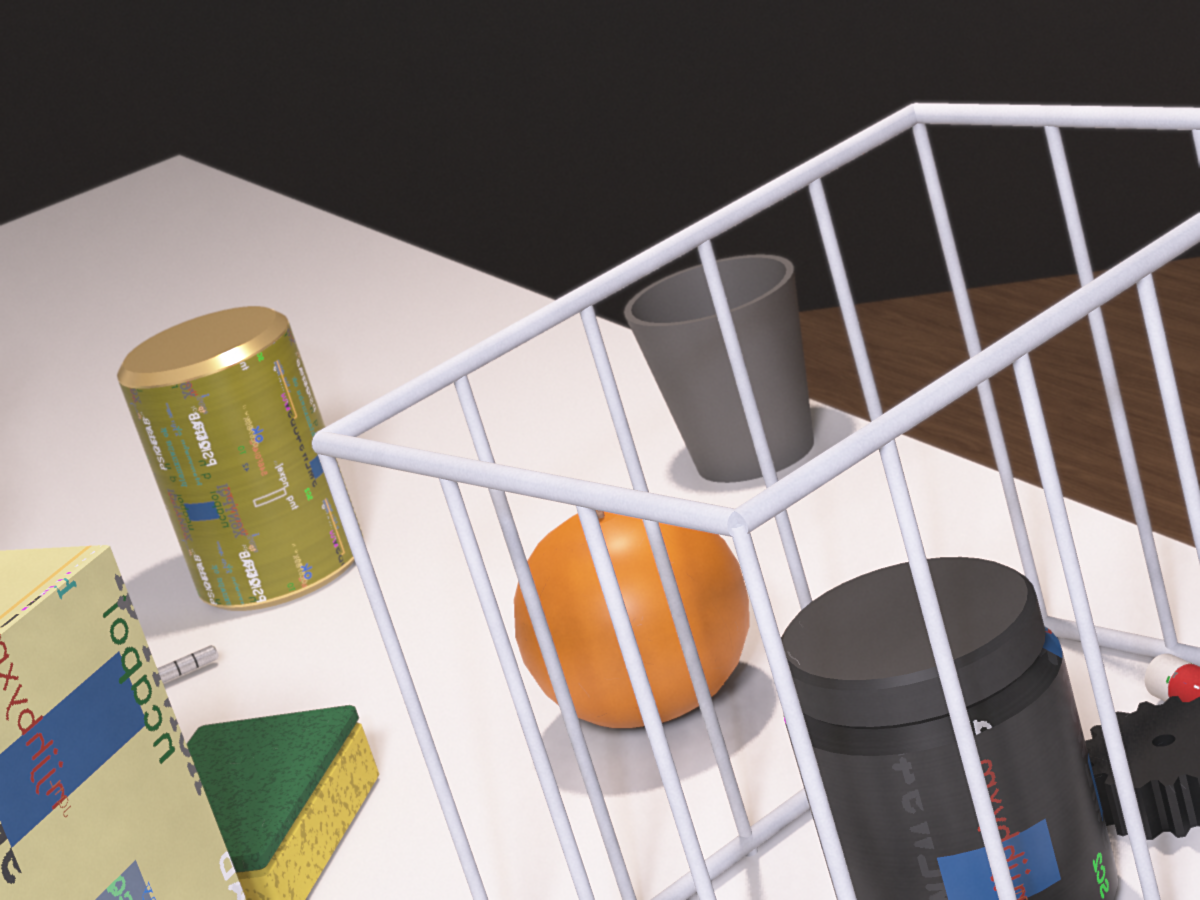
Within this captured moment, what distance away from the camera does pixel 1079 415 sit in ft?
9.78

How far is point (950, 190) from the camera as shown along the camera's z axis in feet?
11.13

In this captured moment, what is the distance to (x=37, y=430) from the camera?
1.45 metres

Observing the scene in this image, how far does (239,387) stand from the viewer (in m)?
1.10

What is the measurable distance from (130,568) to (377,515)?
0.388 feet

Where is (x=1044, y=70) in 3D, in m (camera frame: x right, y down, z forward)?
(0.534, -0.456, 3.283)

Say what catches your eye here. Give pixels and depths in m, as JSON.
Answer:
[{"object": "jar", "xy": [913, 746], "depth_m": 0.711}, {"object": "sponge", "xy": [284, 793], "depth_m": 0.902}]

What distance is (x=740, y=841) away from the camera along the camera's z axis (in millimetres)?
836

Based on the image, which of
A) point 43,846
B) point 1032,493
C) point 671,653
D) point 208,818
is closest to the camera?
point 43,846

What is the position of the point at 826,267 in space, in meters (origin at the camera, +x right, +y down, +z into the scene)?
(0.290, -0.234, 3.501)

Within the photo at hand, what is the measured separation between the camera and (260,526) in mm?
1117

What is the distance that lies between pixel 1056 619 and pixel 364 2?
2.77 meters

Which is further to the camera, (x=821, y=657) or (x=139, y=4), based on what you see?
(x=139, y=4)

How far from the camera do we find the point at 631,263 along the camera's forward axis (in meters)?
0.78

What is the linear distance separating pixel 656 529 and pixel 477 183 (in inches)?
112.57

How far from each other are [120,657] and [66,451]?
0.64 m

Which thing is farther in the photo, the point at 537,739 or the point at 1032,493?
the point at 1032,493

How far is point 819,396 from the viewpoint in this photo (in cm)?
325.0
